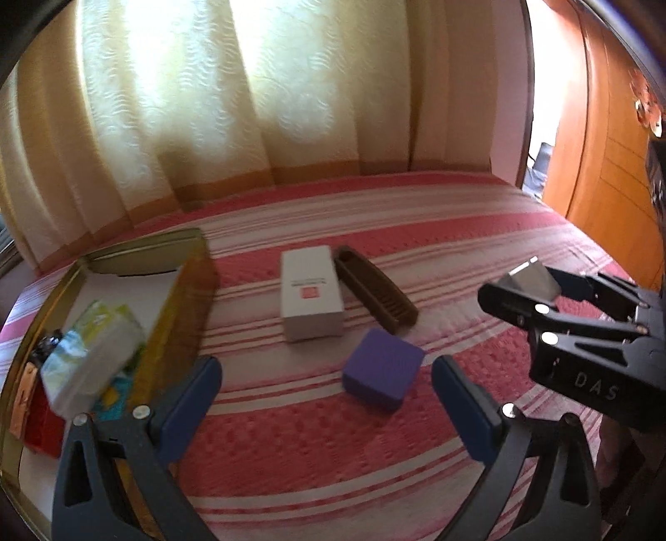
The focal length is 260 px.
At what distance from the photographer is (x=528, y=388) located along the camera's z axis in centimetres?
12.6

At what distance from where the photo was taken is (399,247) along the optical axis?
0.829ft

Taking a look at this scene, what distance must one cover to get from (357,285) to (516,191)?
487mm

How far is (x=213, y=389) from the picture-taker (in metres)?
0.10

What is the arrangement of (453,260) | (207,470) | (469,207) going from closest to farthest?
(207,470)
(453,260)
(469,207)

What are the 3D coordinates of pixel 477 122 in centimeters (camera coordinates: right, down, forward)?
(32.3, -34.5, 38.9)

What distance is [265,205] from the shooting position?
35.0cm

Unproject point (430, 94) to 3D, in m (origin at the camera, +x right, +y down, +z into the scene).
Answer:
(0.185, -0.335, 0.326)

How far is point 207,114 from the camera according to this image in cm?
27.0

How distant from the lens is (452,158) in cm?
44.6

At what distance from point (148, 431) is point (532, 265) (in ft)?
0.72

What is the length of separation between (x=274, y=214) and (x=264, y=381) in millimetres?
235

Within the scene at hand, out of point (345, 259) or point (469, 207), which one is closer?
point (345, 259)

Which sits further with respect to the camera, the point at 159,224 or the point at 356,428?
the point at 159,224

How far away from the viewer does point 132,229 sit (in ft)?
1.10

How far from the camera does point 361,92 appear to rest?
12.88 inches

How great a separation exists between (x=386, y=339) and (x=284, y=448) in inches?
3.45
